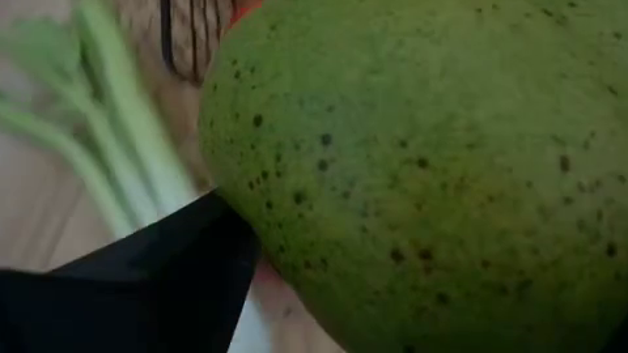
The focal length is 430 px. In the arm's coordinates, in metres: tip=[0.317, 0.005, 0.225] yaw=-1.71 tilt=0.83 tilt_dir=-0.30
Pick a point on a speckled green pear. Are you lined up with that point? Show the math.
Speckled green pear: at (445, 156)
Spot straight below the gripper: (408, 195)
Gap right in the image: about -0.007 m (measured parallel to the ground, though from here the point appears right of the landing spot)
Gap up in the image: about -0.010 m (measured parallel to the ground, though from here the point appears above the landing spot)
Image right, in the arm's axes = (cos(yaw), sin(yaw)) = (cos(-1.71), sin(-1.71)) = (-0.139, -0.990)
Image up, in the arm's axes = (-sin(yaw), cos(yaw)) = (0.990, -0.139)
Move = gap right * image right + gap up * image up = -0.007 * (-0.139, -0.990) + (-0.010) * (0.990, -0.139) = (-0.009, 0.008) m
Goal = tip + move = (0.317, 0.005) + (-0.009, 0.008) = (0.308, 0.013) m
Distance to move = sqrt((-0.009)^2 + 0.008^2) = 0.012 m
Lined up (within 0.02 m)? 0.012 < 0.02, so yes
